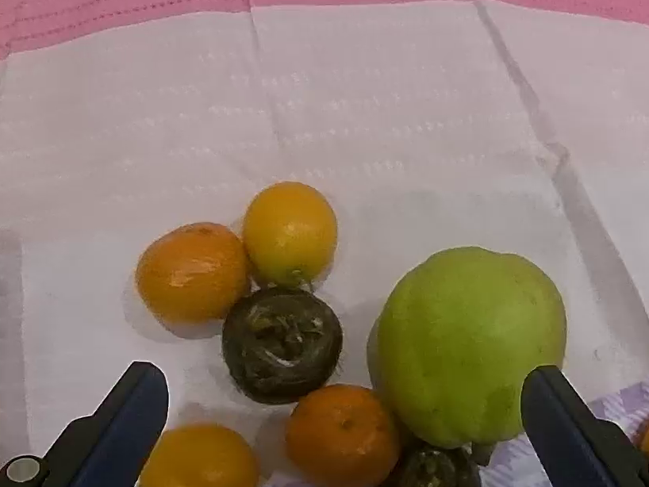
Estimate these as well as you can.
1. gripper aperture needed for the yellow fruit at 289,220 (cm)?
3.4cm
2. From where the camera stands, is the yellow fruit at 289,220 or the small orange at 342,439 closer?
the small orange
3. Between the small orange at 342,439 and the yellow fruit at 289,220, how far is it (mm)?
77mm
